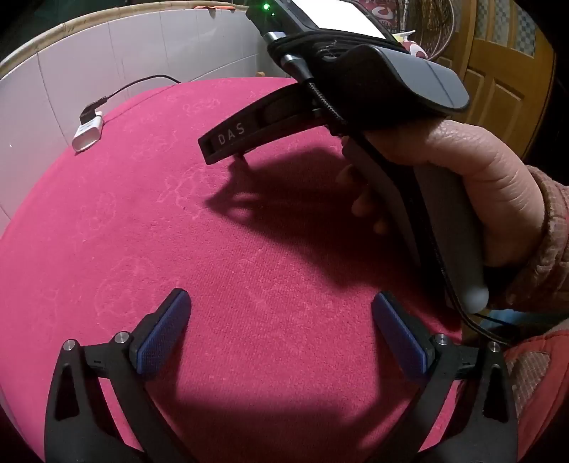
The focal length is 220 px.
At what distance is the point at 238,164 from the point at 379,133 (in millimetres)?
135

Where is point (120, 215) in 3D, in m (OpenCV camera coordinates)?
(-0.134, -0.015, 0.145)

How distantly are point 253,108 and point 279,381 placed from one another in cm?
13.2

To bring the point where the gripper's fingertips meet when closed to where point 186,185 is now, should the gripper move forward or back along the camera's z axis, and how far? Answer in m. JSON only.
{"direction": "forward", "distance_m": 0.033}

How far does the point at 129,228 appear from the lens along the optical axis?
13.8 centimetres

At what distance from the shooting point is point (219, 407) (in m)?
0.076

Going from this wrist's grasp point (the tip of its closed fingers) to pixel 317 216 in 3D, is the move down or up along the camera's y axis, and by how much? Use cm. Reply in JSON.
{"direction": "up", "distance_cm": 4.6}

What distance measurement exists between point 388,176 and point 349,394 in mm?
105

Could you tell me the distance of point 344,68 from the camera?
58 mm

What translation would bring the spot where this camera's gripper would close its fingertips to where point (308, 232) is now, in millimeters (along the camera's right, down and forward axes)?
(17, -35, 6)

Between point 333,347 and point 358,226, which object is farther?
point 358,226

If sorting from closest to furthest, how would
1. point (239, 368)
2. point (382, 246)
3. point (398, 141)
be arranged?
point (398, 141), point (239, 368), point (382, 246)

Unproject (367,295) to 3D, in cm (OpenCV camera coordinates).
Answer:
(4.7, 3.5, 11.2)

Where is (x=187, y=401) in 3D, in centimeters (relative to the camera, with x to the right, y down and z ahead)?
(-4.6, 8.2, 7.6)

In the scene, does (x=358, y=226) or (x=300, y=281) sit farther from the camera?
(x=358, y=226)

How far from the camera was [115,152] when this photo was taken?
8.22 inches

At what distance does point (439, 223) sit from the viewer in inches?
3.08

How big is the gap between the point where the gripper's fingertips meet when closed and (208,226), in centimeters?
6.2

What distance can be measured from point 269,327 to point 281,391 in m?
0.034

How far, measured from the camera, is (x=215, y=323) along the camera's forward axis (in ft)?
0.335

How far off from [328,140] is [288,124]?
0.135 m

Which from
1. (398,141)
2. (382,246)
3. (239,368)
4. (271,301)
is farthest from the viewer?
(382,246)

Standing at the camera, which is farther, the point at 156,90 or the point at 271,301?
the point at 156,90

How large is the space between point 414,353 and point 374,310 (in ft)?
0.138

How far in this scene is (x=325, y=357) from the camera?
0.304ft

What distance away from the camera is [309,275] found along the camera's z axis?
11.9 centimetres

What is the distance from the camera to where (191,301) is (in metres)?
0.108
